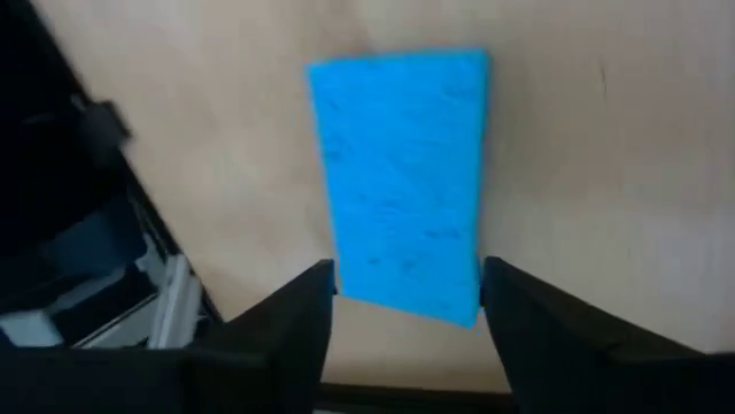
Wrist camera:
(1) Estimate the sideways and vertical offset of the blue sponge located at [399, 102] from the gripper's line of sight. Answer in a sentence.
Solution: For a straight-on approach to the blue sponge located at [399, 102], shift the end effector 0.1 cm to the left and 4.6 cm up.
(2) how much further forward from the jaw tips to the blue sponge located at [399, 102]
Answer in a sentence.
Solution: Only counting the approach direction, the blue sponge located at [399, 102] is forward of the fingertip plane by 2.9 cm.
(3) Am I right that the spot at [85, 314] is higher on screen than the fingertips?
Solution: No.
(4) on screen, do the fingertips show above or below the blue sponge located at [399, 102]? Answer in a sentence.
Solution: In the photo, the fingertips are below the blue sponge located at [399, 102].
